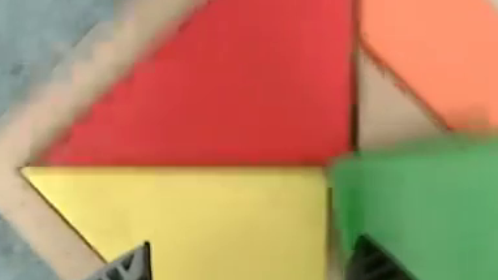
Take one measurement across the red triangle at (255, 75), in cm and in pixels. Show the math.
Real span ~ 4.4 cm
Opposite edges: (195, 12), (331, 156)
Span in pixels = sqrt((331 - 195)**2 + (156 - 12)**2) = 198 px
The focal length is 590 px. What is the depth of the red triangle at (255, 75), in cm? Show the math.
Distance = focal length * real span / span in pixels = 590 * 4.4 / 198 = 13.1 cm
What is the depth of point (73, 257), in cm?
13.4
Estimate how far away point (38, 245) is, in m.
0.134
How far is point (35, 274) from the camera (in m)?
0.142
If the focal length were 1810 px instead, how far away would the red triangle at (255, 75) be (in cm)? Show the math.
Distance = focal length * real span / span in pixels = 1810 * 4.4 / 198 = 40.2 cm
